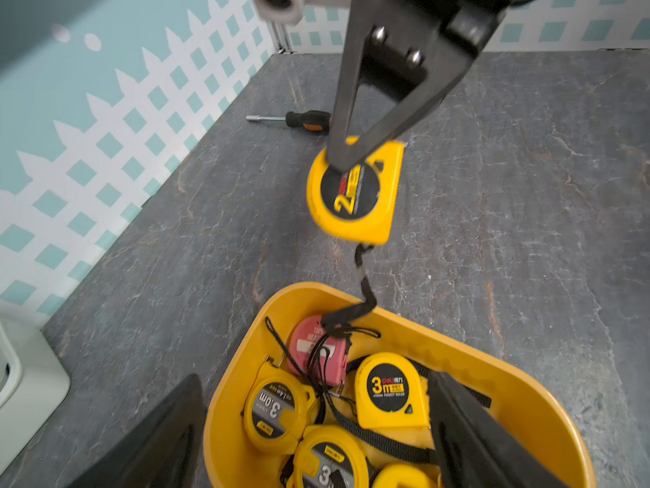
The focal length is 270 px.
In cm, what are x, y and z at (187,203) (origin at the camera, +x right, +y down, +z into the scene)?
(-23.7, -6.5, 45.5)

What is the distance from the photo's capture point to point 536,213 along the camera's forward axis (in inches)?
12.38

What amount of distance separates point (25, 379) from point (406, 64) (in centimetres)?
45.0

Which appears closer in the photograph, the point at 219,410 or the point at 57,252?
the point at 219,410

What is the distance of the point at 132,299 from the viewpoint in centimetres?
37.8

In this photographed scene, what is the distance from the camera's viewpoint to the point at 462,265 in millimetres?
302

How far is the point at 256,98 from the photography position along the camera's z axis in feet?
1.893

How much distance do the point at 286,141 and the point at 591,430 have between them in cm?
48.2

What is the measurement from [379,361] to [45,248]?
504 mm

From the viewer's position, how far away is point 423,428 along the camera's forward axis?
235mm

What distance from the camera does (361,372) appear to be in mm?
245

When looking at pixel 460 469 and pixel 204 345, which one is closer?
pixel 460 469

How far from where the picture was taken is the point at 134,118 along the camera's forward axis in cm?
45.3

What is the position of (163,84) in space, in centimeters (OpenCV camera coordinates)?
(-29.9, -27.5, 48.2)

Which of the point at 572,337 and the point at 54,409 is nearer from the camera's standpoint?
the point at 572,337

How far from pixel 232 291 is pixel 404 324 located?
22.2cm

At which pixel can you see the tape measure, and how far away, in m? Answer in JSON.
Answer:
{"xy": [355, 194], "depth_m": 0.159}

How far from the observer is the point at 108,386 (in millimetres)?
321
